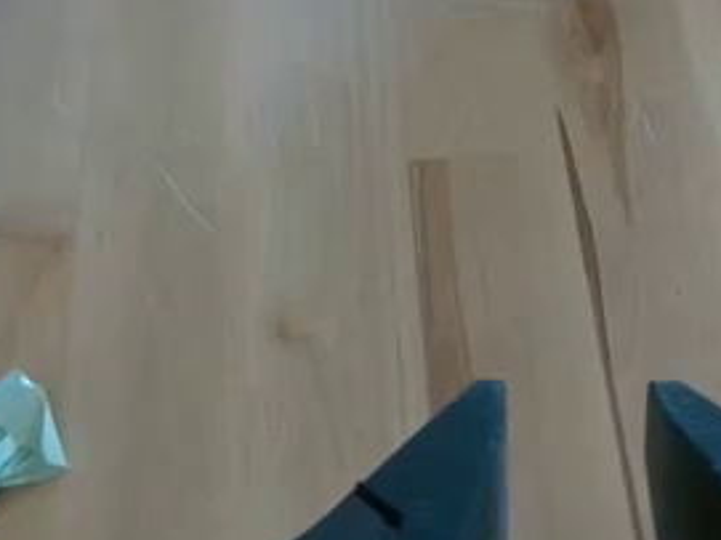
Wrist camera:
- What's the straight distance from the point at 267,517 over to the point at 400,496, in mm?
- The distance is about 136 mm.
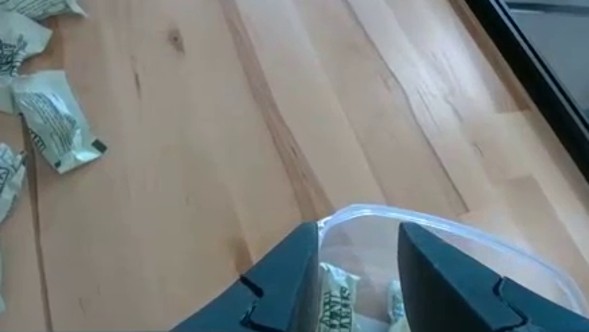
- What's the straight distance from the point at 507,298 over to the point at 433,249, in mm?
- The distance is about 23 mm.
